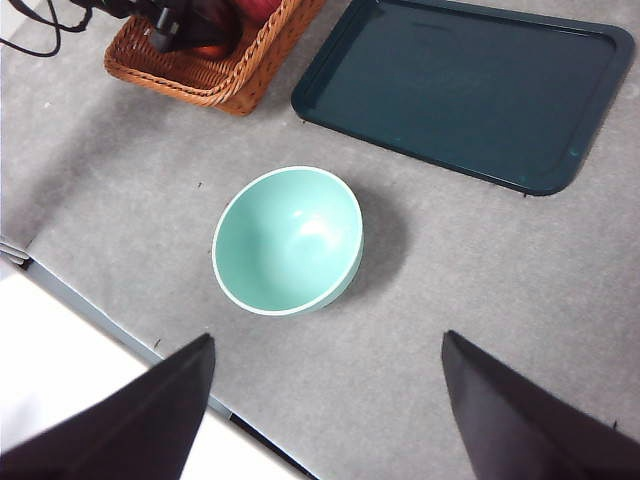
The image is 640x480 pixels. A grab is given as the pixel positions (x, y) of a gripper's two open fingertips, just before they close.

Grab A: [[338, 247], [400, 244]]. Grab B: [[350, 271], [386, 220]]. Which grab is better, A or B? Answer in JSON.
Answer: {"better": "A", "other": "finger_hits_object"}

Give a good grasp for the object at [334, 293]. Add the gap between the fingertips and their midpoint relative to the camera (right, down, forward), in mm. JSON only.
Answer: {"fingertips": [[233, 312], [292, 249]], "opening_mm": 67, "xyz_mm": [-51, 33, 357]}

